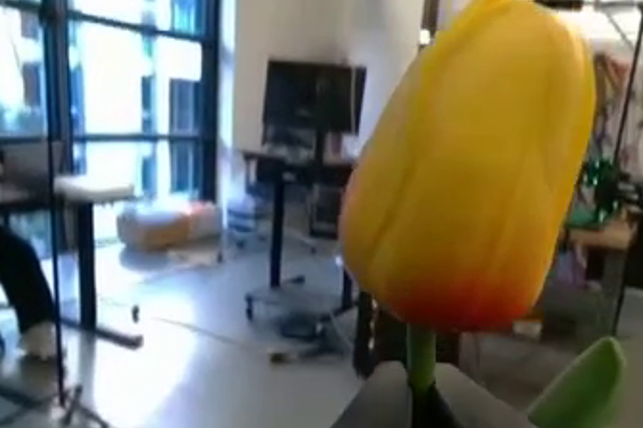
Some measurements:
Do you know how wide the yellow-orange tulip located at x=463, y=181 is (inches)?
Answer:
1.2 in
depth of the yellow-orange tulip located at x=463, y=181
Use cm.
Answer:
8.3 cm
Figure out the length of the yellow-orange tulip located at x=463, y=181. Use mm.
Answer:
48 mm
